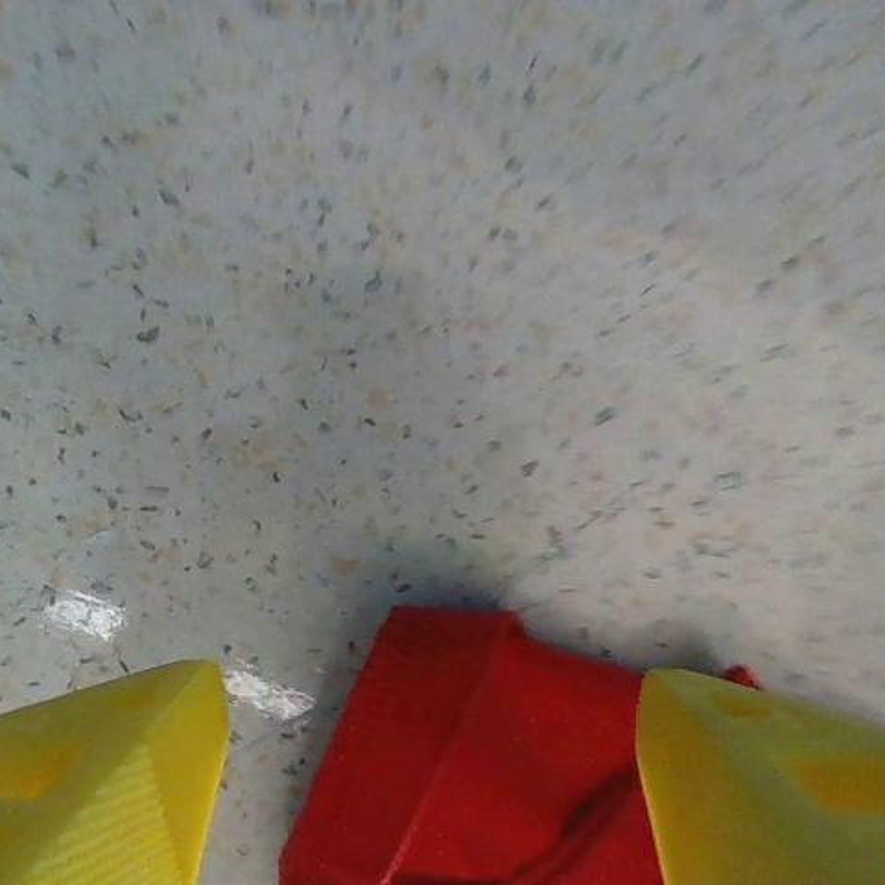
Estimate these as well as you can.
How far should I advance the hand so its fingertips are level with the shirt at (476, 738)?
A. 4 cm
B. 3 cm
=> B. 3 cm
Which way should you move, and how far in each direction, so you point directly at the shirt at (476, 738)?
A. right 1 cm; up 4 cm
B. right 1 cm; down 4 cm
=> B. right 1 cm; down 4 cm
